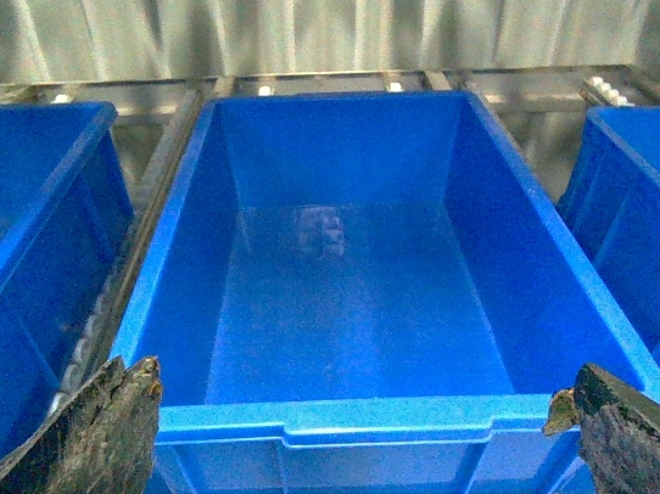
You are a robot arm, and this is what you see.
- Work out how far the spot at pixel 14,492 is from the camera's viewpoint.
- 64 mm
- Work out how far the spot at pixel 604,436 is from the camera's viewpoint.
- 88 mm
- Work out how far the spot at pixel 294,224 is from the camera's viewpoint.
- 755 mm
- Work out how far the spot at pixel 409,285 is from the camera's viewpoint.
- 637 mm
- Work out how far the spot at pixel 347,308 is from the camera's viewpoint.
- 608 mm
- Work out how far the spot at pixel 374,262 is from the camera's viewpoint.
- 676 mm
